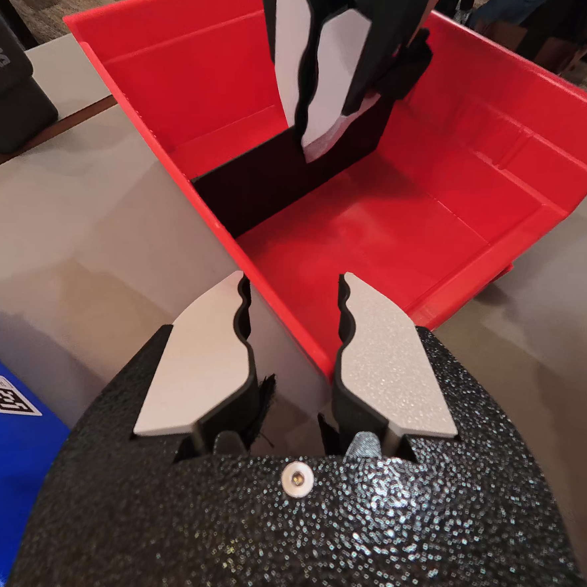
How far from the camera would you say the sticker at [8, 397] is? [cm] A rough figure will do.
Answer:
About 15cm.
I want to know how far the black case at [7, 97] is from the camera. [cm] A rough figure will do.
Answer:
About 24cm.
Tell me the distance between the red plastic bin at [190, 79] and point [549, 335]. [cm] A rough figure will do.
Answer:
About 36cm.
Which has more distance from the camera: the red plastic bin at [190, 79] or the thin black divider panel at [269, 186]?
Answer:
The red plastic bin.
Find the distance between the grey table at [80, 251] and the camera. [cm] A rough figure will do.
Answer:
About 22cm.
What's farther from the viewpoint: point [489, 200] or point [426, 374]?
Answer:
Point [489, 200].
